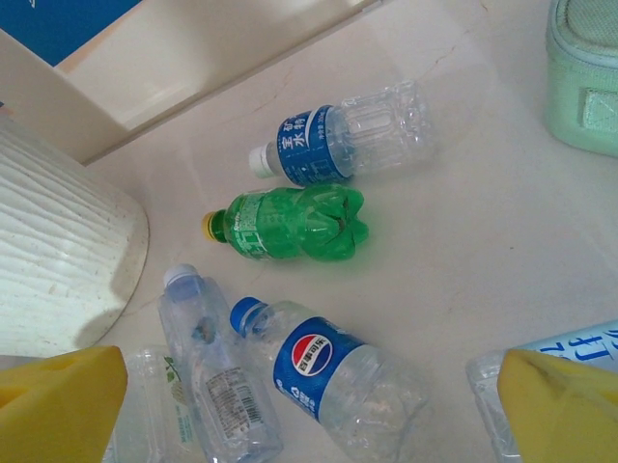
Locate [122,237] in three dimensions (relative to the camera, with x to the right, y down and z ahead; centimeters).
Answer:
(-20.6, 0.7, 42.1)

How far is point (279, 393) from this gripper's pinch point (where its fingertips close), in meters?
0.219

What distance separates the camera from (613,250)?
22.3 centimetres

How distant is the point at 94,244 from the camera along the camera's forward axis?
0.387 meters

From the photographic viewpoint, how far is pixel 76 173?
0.401m

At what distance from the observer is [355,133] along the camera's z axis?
288mm

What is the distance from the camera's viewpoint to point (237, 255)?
0.375 metres

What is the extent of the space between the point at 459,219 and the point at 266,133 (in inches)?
9.58

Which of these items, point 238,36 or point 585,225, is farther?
point 238,36

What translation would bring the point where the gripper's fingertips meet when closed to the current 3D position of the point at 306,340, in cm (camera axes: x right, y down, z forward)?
(-0.2, 3.5, 14.4)

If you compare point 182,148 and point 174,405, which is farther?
point 182,148

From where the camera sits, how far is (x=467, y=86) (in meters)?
0.322

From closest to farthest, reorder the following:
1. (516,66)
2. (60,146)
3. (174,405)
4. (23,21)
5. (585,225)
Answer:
1. (585,225)
2. (174,405)
3. (516,66)
4. (23,21)
5. (60,146)

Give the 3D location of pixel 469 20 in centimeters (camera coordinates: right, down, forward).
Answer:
(15.2, -19.7, 35.1)

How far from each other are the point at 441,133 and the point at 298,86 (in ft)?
0.635

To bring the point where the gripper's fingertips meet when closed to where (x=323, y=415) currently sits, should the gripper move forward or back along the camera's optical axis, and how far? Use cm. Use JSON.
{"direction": "forward", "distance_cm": 12.2}

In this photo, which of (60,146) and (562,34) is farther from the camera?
(60,146)

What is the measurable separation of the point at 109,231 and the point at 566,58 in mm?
418

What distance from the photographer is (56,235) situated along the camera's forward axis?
354mm

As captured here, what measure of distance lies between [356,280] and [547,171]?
0.509 ft

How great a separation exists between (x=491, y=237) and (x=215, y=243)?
0.262 meters

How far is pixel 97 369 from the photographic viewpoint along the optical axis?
8.3 cm

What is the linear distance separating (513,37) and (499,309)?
0.234 meters

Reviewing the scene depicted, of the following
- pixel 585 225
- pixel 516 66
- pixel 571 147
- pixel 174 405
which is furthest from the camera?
pixel 516 66

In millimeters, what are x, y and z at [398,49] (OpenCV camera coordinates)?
(92, -184, 382)

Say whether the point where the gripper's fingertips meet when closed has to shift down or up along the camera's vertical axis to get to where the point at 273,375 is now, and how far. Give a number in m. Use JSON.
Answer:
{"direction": "down", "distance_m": 0.060}

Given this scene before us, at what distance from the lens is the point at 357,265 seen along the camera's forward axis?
0.996 ft
